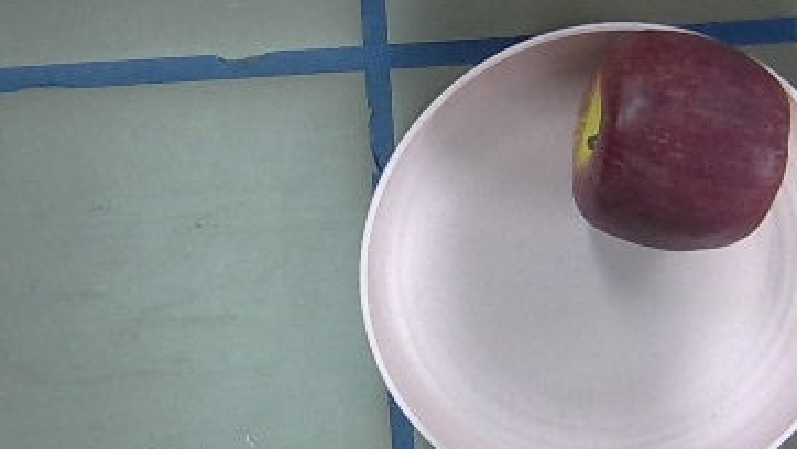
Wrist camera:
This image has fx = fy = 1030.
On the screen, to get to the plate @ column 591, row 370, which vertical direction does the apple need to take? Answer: down
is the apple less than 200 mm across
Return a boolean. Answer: true
